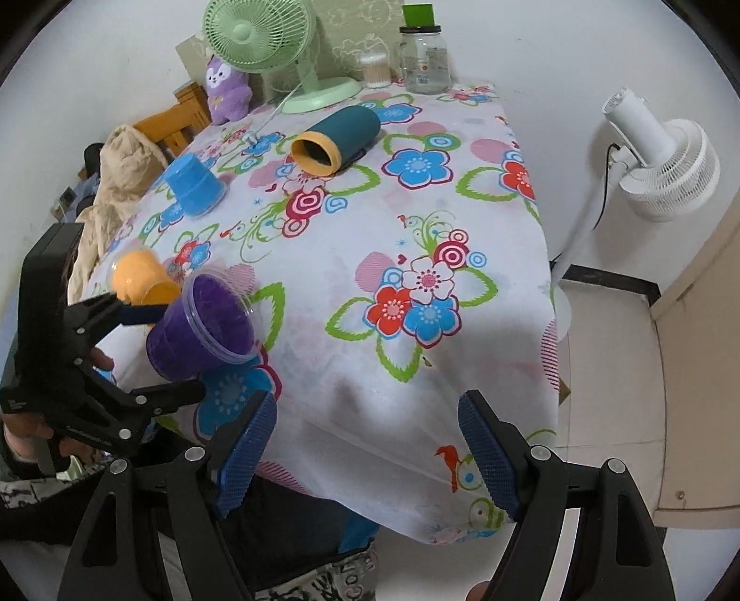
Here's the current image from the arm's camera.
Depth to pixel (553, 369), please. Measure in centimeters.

16.8 centimeters.

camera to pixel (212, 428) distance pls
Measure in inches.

I'd estimate 7.3 inches.

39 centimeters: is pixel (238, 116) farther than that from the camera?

Yes

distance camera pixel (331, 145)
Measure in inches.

I'd estimate 10.9 inches.

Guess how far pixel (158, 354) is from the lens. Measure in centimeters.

16.9 centimeters, roughly.

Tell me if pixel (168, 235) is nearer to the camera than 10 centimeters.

No

